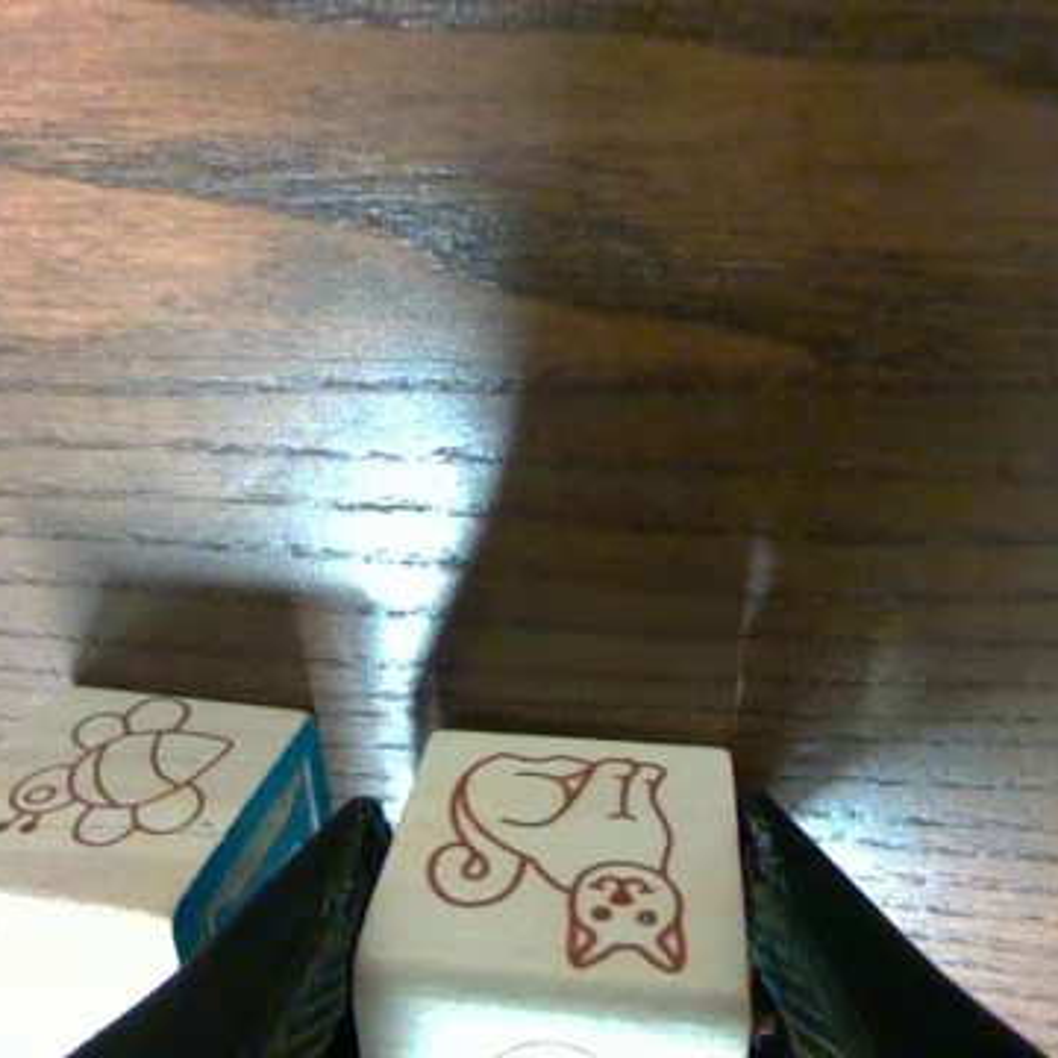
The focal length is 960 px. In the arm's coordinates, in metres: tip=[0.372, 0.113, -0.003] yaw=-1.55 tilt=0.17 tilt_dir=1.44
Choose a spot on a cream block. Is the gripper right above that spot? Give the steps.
Cream block: pixel (553, 938)
Going straight down, the gripper lands at: (554, 813)
Error right in the picture ≈ 0.004 m
Error up in the picture ≈ 0.012 m (measured parallel to the ground, though from here the point appears below the landing spot)
Picture right, in the arm's axes = (cos(yaw), sin(yaw)) = (cos(-1.55), sin(-1.55)) = (0.021, -1.000)
Picture up, in the arm's axes = (-sin(yaw), cos(yaw)) = (1.000, 0.021)
Move = error right * picture right + error up * picture up = 0.004 * (0.021, -1.000) + 0.012 * (1.000, 0.021) = (0.012, -0.004) m
Goal = tip + move = (0.372, 0.113) + (0.012, -0.004) = (0.384, 0.109) m
Distance to move = sqrt(0.012^2 + (-0.004)^2) = 0.013 m
Lined up (within 0.02 m)? 0.013 < 0.02, so yes
